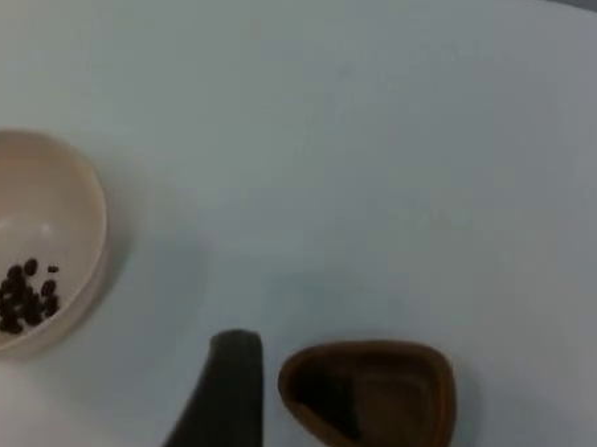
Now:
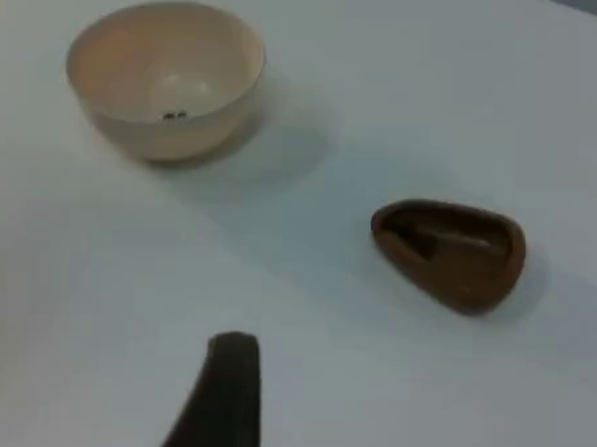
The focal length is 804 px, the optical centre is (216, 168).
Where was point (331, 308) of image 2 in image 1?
out of view
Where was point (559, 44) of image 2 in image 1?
[441, 35]
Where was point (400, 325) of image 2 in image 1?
out of view
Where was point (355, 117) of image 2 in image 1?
[232, 208]
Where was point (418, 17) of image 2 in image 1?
[277, 32]
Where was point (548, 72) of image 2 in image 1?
[436, 82]
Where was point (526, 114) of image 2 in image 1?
[421, 155]
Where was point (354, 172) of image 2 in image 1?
[245, 296]
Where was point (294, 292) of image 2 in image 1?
out of view
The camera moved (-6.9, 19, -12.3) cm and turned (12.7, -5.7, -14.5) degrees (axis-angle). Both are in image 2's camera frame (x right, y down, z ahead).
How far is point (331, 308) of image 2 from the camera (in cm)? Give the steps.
Same point in image 1: out of view, so can't triangulate
Estimated depth: about 50.1 cm
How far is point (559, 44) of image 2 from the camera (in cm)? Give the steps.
Same point in image 1: (441, 35)
Lens distortion: small
Without the rotation = (441, 35) rotated by (-12.7, 5.7, 14.5) degrees = (533, 284)
Disparity in y = 284 - 44 = 240 px
Pixels from centre = 284 - 168 = 116 px
Depth = (focal length * move down - pixels from centre * move ahead) / disparity = (804 * 19 - 116 * (-12.3)) / 240 = (15276 - (-1426.8)) / 240 = 16702.8 / 240 = 69.6 cm
